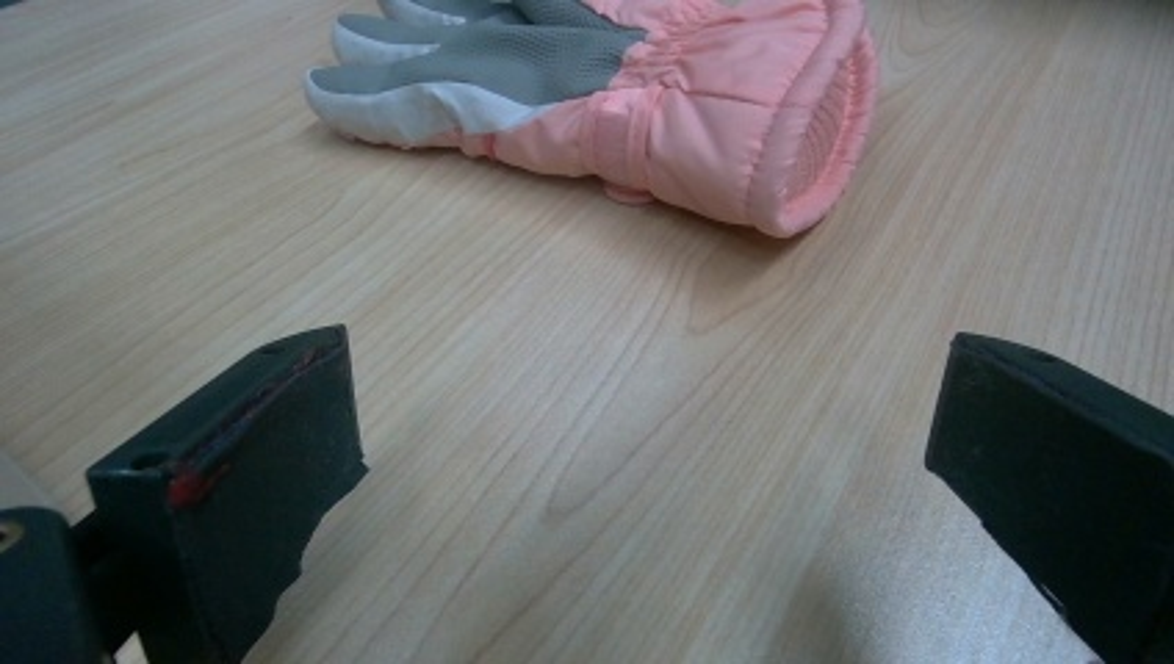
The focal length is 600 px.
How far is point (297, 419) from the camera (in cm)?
7.5
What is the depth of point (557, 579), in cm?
11.3
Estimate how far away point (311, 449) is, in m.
0.077
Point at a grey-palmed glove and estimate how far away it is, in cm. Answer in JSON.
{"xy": [610, 89], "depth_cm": 17.2}
